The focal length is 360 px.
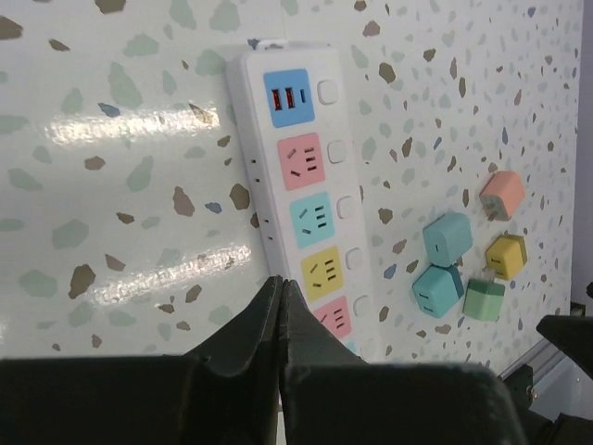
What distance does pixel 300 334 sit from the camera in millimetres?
88

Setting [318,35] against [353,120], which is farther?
[353,120]

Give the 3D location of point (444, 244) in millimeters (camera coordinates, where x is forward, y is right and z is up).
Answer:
(356, 140, -19)

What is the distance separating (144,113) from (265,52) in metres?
0.083

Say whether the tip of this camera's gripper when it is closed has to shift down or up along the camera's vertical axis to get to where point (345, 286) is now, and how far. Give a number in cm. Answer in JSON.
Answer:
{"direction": "down", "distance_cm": 2.4}

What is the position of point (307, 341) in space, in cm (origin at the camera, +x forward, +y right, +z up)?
(8.3, 0.1, -2.7)

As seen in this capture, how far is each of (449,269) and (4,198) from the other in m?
0.361

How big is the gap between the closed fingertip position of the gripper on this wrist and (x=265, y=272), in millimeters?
130

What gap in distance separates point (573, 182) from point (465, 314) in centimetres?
31.5

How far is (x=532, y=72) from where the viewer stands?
0.454 metres

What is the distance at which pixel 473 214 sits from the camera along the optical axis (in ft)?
1.374

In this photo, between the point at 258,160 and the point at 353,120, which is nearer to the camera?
the point at 258,160

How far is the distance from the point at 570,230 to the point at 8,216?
2.316 ft

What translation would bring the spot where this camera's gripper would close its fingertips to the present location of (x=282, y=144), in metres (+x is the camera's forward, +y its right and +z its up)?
(0.087, -0.005, 0.077)

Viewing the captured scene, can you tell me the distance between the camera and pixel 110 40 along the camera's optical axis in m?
0.202

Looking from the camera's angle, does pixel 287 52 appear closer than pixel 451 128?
Yes

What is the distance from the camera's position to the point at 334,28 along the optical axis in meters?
0.283

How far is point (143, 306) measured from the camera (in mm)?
229

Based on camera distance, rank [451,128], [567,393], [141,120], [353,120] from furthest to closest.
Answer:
1. [567,393]
2. [451,128]
3. [353,120]
4. [141,120]

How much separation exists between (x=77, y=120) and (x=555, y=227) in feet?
2.040

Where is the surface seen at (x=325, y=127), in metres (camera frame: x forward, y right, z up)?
(0.253, 0.016, 0.069)

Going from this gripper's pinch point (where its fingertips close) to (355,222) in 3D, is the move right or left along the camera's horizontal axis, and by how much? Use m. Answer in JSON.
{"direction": "right", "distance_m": 0.049}

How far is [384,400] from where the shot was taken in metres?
0.031

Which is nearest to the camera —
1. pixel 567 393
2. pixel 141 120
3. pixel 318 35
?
pixel 141 120

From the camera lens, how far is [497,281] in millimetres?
467

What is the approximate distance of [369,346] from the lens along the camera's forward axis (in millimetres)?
306

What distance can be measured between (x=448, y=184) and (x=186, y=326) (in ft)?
0.976
